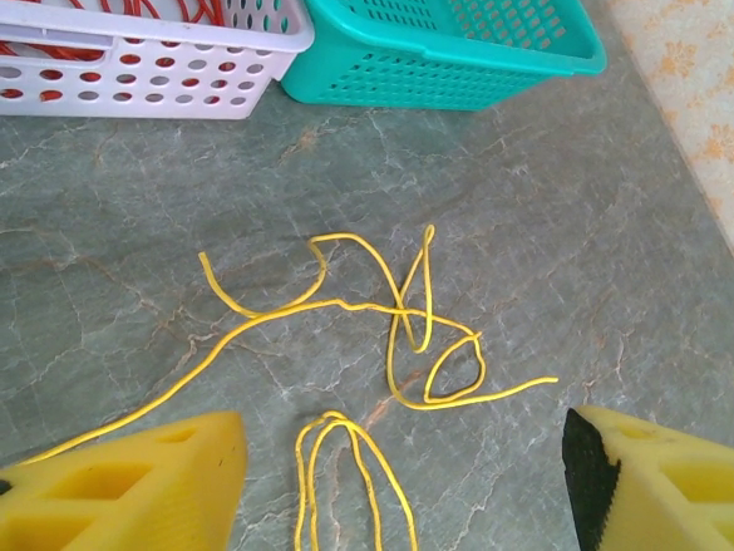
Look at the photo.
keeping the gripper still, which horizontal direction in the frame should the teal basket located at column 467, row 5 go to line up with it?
left

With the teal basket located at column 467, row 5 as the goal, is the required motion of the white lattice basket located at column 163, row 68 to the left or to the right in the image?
right

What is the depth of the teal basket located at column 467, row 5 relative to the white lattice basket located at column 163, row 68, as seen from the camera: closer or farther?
farther

